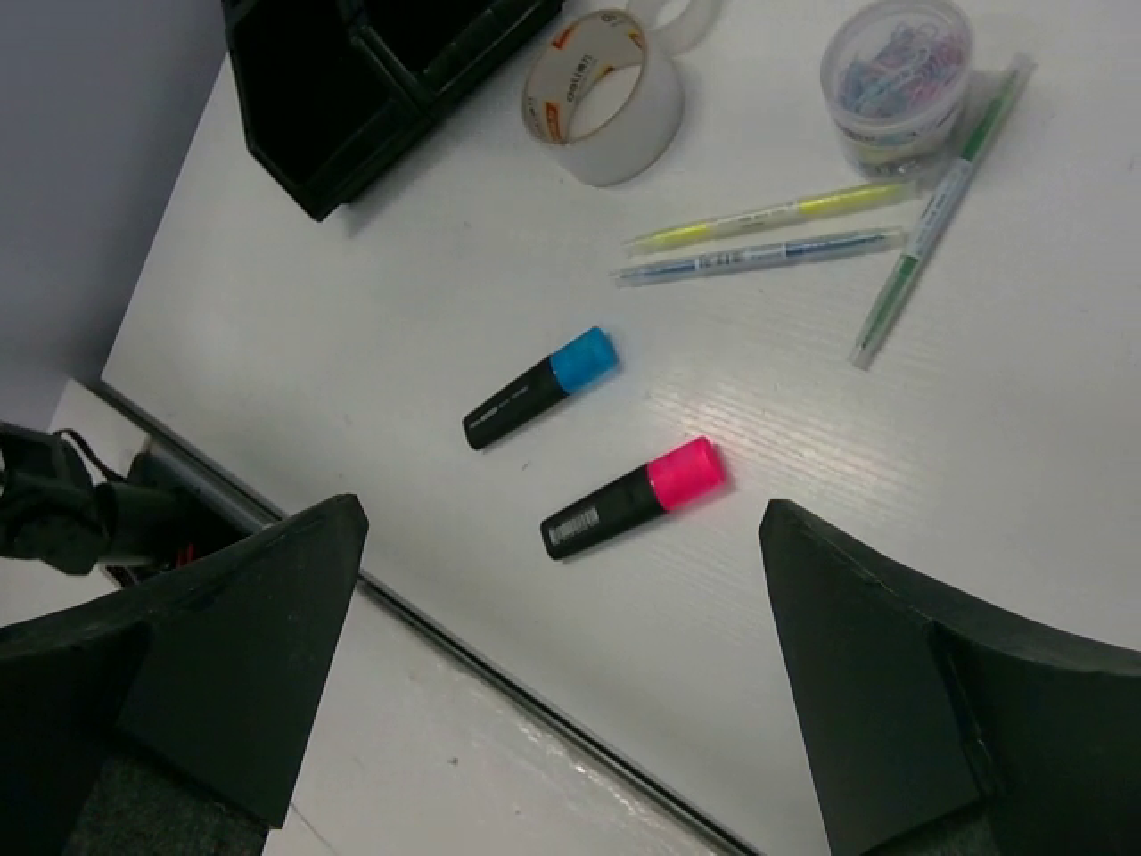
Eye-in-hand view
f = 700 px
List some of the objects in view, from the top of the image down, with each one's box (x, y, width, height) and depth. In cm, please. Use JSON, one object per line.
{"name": "clear plastic container", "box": [820, 0, 153, 178], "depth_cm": 28.9}
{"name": "white tape roll", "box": [522, 0, 196, 187], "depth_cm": 40.9}
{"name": "black plastic tray", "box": [223, 0, 340, 221], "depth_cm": 57.8}
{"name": "green pen", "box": [849, 54, 185, 315], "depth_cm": 30.7}
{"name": "yellow pen", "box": [622, 182, 298, 73], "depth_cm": 33.4}
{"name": "blue pen", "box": [612, 226, 294, 61], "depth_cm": 33.1}
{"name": "blue highlighter", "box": [464, 326, 155, 123], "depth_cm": 38.5}
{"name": "pink highlighter", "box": [540, 437, 187, 123], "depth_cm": 34.0}

